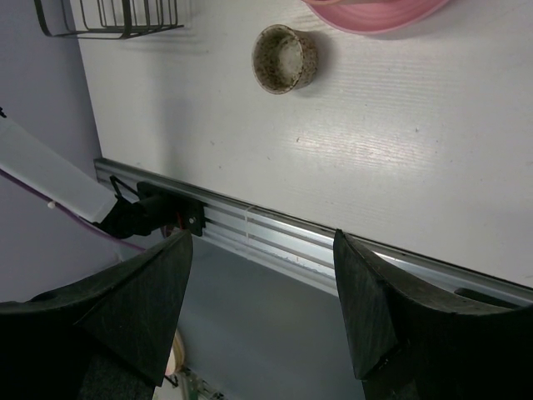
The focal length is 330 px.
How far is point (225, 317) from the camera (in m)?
0.66
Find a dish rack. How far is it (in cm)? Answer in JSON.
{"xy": [77, 18], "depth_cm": 66.1}
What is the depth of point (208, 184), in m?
0.56
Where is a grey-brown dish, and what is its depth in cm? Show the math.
Pixel: (286, 56)
Edges: (252, 59), (317, 59)
Size in the image = 317 − 252 = 65 px
Physical size ≈ 7.6 cm
Distance from the camera = focal length × physical size / size in the image = 330 × 7.6 / 65 = 38.6 cm
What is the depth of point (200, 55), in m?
0.48
